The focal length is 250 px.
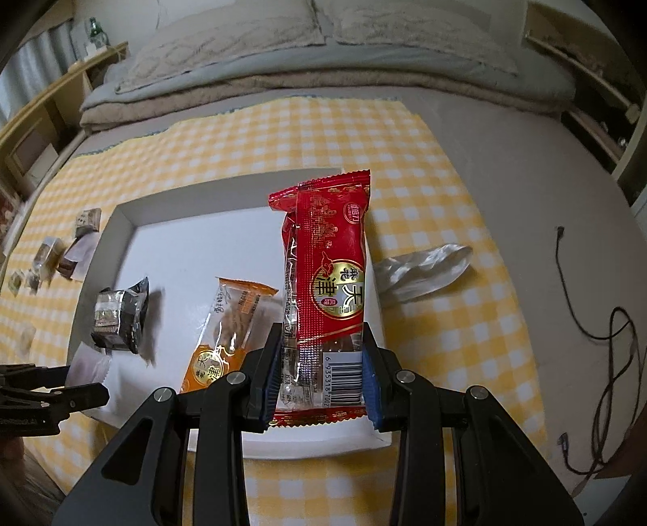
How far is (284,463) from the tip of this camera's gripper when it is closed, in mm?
144

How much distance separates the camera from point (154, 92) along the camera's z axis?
53.2cm

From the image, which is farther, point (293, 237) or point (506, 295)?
point (506, 295)

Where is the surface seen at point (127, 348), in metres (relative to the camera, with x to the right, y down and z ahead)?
(-0.218, 0.093, 0.211)

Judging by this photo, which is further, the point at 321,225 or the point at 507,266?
the point at 507,266

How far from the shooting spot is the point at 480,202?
0.326 m

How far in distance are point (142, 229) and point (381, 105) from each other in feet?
1.751

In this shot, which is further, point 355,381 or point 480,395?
point 355,381

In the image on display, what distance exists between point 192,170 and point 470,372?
492 mm

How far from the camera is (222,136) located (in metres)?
0.416

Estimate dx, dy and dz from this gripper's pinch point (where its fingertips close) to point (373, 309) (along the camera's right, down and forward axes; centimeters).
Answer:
(4.4, -0.1, 7.1)

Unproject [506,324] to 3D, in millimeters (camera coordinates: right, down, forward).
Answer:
(216, 66, 221)

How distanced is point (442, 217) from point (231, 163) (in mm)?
336

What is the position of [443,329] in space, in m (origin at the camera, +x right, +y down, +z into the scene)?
(0.128, 0.064, 0.227)

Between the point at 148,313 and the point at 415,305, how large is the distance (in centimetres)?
30.1

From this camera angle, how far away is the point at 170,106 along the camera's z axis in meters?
0.576

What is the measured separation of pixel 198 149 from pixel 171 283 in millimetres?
285

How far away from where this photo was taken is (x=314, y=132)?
15.94 inches

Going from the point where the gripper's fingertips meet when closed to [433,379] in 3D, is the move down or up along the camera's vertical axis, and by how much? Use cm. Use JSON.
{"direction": "down", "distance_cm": 7.2}

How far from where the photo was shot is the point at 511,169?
0.380m

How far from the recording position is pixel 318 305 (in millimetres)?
108

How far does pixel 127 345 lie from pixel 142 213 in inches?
7.80

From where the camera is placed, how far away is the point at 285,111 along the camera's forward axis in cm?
44.6

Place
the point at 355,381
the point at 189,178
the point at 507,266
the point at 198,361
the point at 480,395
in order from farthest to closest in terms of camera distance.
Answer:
the point at 189,178 > the point at 507,266 > the point at 198,361 > the point at 355,381 > the point at 480,395

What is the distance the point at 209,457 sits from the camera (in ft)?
0.141

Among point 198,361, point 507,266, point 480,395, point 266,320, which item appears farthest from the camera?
point 507,266

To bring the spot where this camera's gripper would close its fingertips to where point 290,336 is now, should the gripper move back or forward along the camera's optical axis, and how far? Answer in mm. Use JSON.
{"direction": "back", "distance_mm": 20}
